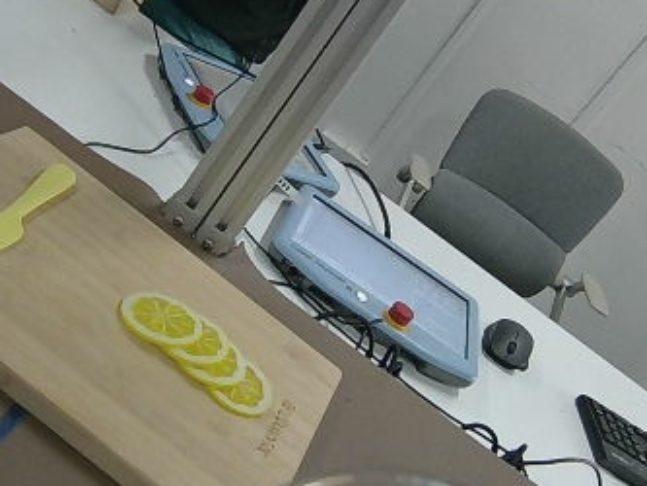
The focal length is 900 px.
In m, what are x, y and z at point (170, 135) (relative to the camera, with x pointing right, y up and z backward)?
(-0.202, 0.142, -1.174)

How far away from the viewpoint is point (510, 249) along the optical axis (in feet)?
7.446

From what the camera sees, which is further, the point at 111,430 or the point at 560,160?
the point at 560,160

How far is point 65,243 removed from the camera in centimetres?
63.5

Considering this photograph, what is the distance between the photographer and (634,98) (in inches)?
99.97

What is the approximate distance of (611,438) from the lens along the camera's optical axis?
4.011 ft

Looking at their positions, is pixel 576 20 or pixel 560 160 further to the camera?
pixel 576 20

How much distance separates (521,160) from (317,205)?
3.901 ft

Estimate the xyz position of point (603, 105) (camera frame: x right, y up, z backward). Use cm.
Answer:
(79.2, 38.9, -256.1)

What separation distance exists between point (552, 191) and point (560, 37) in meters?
0.503

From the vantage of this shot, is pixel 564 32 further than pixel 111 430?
Yes

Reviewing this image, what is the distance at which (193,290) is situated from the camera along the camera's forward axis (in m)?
0.690

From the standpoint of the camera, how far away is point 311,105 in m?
0.712

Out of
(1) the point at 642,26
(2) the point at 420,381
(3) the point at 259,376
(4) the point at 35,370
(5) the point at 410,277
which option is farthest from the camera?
(1) the point at 642,26

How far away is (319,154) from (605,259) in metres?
1.639

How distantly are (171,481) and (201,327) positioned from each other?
5.36 inches

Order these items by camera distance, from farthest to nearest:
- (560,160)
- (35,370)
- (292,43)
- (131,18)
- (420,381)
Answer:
1. (560,160)
2. (131,18)
3. (420,381)
4. (292,43)
5. (35,370)

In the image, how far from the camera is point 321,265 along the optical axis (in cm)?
107.2

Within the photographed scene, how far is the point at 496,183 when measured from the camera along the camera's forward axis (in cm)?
230.5

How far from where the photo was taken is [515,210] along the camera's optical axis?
2325mm

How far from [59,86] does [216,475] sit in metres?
0.692

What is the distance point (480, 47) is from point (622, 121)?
17.82 inches

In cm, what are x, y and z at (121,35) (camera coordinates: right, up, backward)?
(-30.4, 31.2, -133.8)
